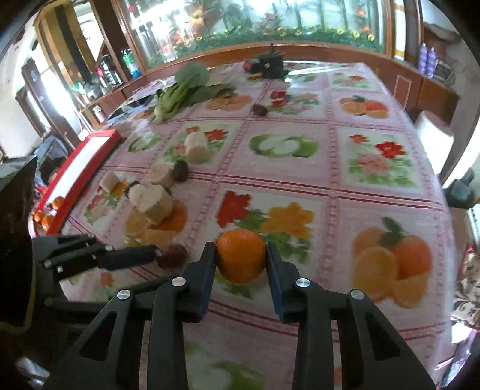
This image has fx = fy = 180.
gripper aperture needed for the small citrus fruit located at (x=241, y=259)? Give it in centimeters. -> ~2.9 cm
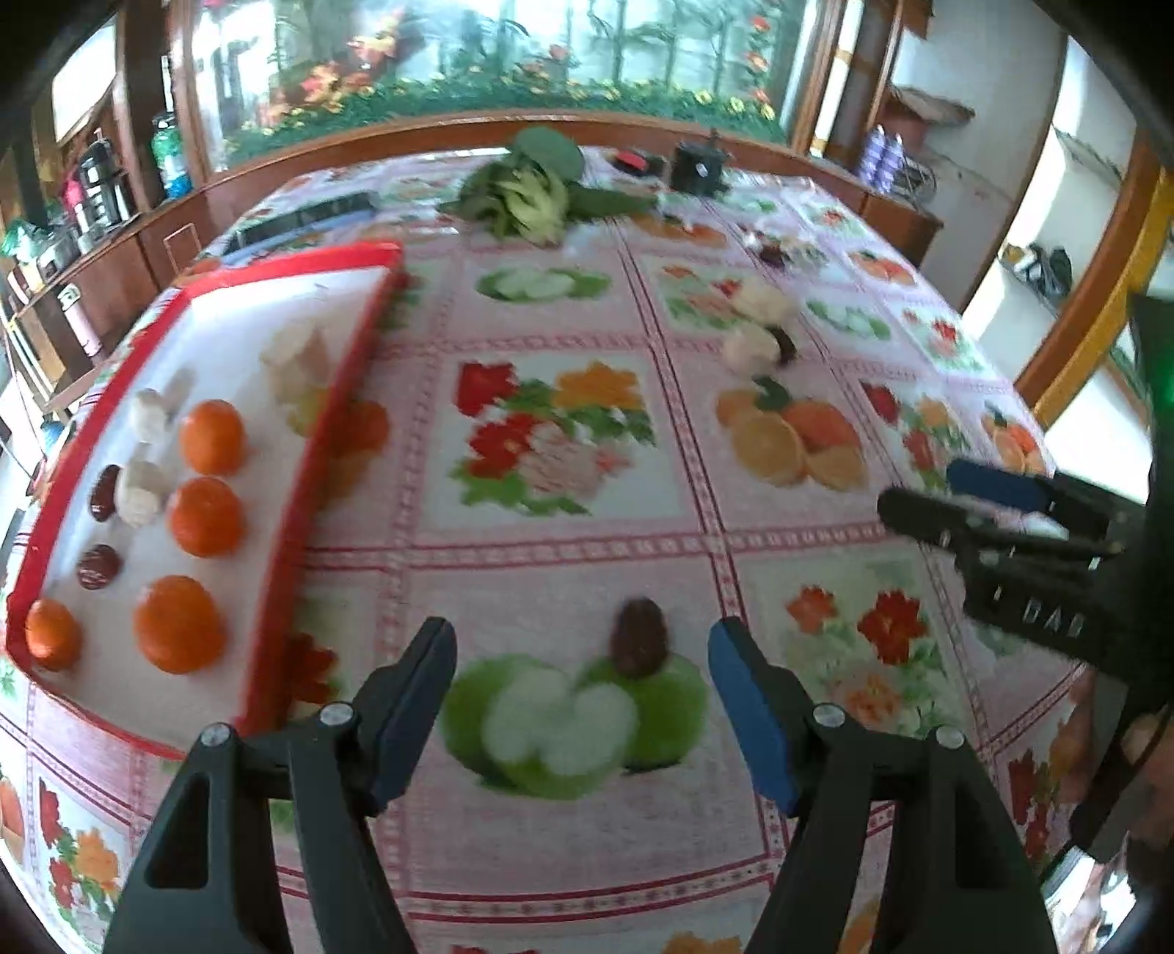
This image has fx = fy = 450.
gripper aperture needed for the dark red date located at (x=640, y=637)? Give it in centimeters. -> ~2.0 cm
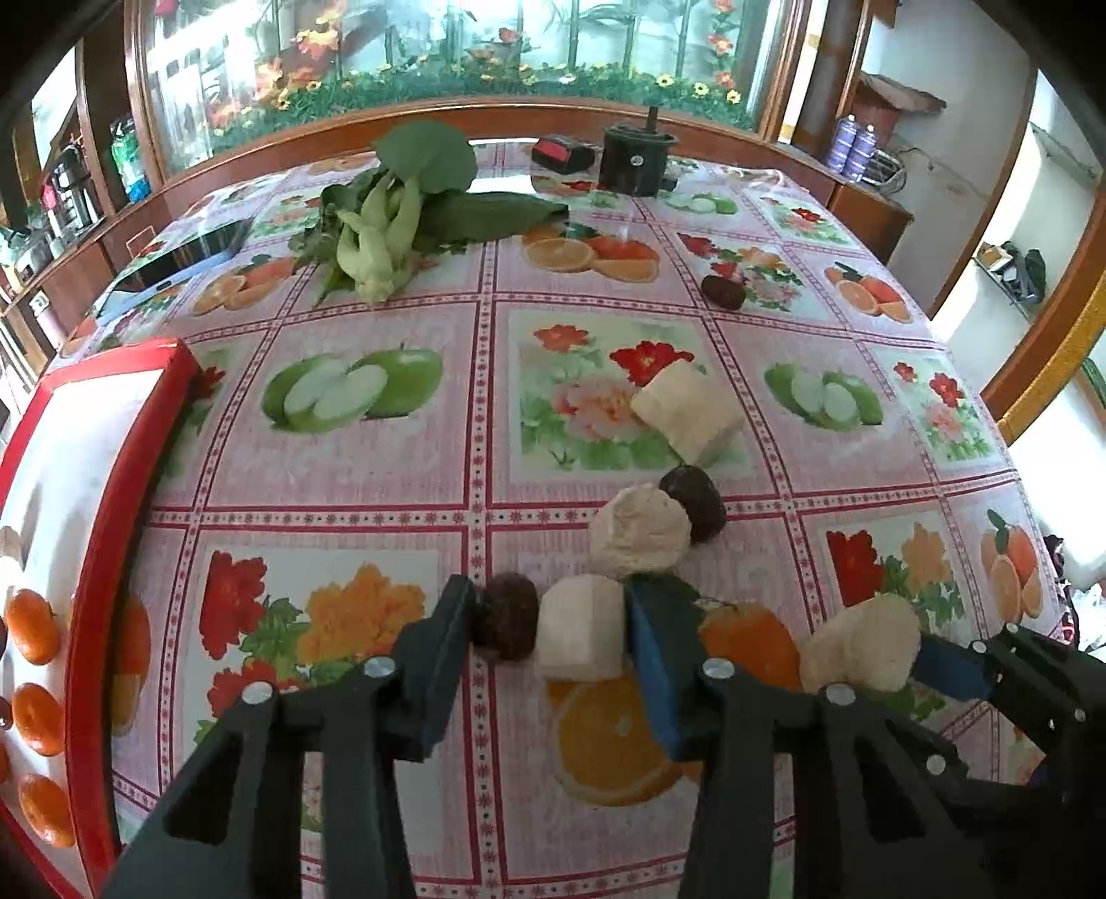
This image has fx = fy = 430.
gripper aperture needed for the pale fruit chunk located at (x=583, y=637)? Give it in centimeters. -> ~2.4 cm
